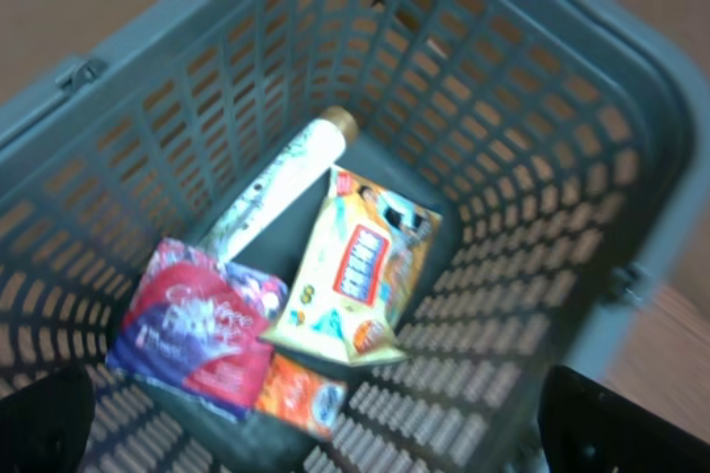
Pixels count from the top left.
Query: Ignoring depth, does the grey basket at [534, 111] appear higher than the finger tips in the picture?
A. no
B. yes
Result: B
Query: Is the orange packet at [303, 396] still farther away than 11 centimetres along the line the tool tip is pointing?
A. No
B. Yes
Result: B
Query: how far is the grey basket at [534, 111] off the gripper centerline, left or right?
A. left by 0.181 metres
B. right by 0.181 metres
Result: B
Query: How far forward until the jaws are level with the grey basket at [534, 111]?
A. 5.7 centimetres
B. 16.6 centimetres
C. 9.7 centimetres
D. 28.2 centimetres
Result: D
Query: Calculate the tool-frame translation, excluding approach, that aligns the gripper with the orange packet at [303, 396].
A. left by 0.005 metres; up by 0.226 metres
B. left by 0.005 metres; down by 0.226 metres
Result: B
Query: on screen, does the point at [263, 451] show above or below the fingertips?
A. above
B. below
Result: B
